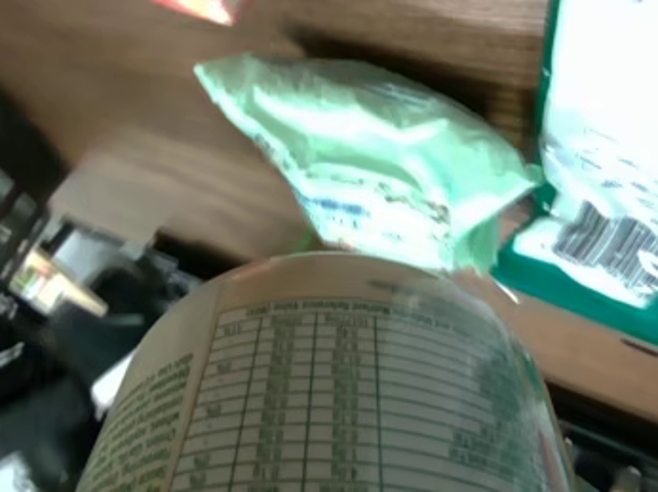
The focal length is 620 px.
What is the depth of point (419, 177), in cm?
18.6
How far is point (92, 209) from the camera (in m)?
0.604
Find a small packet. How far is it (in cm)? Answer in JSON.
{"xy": [404, 173], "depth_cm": 18.9}
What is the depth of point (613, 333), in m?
0.271
